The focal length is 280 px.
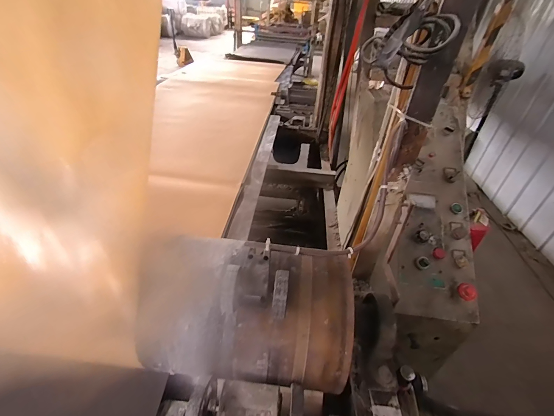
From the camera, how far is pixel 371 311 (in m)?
0.502

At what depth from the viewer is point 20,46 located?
39.2 centimetres

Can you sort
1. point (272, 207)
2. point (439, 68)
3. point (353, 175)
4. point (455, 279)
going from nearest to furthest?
1. point (439, 68)
2. point (455, 279)
3. point (353, 175)
4. point (272, 207)

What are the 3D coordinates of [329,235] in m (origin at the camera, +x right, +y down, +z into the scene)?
(0.206, 0.109, 1.088)

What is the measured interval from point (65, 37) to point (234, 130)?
4.117ft

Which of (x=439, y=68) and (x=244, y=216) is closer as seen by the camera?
(x=439, y=68)

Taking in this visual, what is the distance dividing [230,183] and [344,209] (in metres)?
0.479

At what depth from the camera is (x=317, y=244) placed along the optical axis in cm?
159.2

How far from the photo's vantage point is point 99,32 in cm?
39.5

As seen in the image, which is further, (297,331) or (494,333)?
(494,333)

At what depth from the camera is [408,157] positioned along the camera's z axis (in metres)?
0.474

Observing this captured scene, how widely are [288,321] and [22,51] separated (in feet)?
1.781

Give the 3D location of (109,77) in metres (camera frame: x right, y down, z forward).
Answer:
(-0.241, -0.187, 0.396)

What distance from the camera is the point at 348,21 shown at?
1.450 meters

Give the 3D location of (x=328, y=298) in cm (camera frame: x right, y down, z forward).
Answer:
(7.7, 13.6, 41.6)

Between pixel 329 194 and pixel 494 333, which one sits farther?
pixel 494 333

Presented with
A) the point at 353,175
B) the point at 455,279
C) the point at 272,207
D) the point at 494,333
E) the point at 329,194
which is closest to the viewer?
the point at 455,279

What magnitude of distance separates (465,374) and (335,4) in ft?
6.632

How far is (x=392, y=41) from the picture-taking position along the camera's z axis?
13.51 inches

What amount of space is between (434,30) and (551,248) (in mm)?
2515

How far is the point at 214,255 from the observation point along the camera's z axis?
0.464 meters

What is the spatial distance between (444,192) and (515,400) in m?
1.339

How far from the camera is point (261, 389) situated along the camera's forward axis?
398mm
